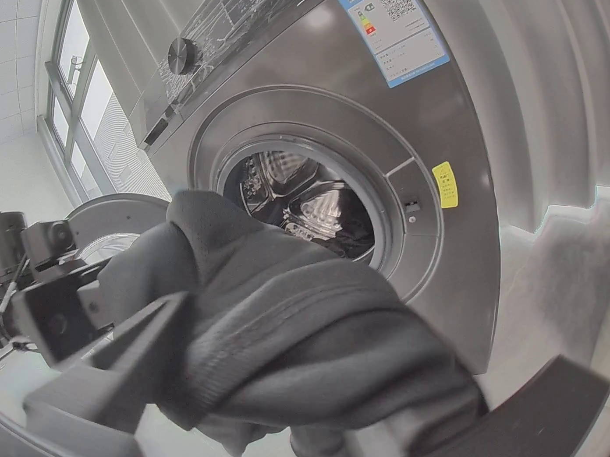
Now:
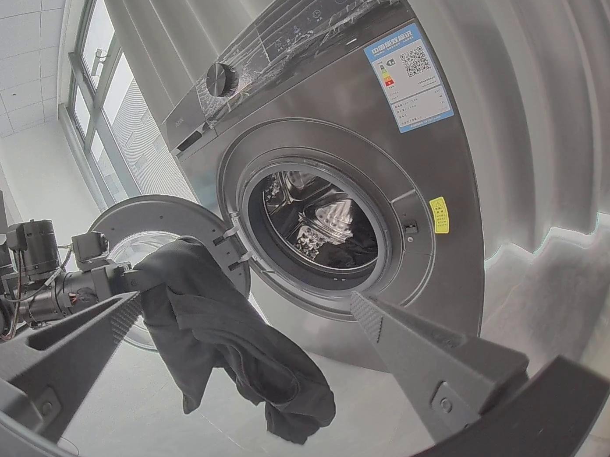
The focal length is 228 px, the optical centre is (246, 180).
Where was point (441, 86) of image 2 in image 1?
[430, 28]
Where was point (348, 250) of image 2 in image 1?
[340, 244]
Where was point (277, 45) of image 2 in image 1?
[240, 6]
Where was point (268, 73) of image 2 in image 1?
[232, 38]
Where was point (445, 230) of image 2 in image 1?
[454, 203]
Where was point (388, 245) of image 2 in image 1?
[387, 229]
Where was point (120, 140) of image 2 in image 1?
[102, 153]
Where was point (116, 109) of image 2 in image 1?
[98, 120]
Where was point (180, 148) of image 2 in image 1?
[147, 141]
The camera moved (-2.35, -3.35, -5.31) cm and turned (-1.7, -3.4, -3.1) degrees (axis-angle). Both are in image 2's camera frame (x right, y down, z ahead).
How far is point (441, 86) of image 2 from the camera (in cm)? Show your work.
In image 1: (430, 28)
Lens distortion: too large to triangulate
Estimated depth ≈ 18.6 cm
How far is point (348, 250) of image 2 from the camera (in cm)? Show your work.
In image 1: (340, 244)
Lens distortion: too large to triangulate
Estimated depth ≈ 51.8 cm
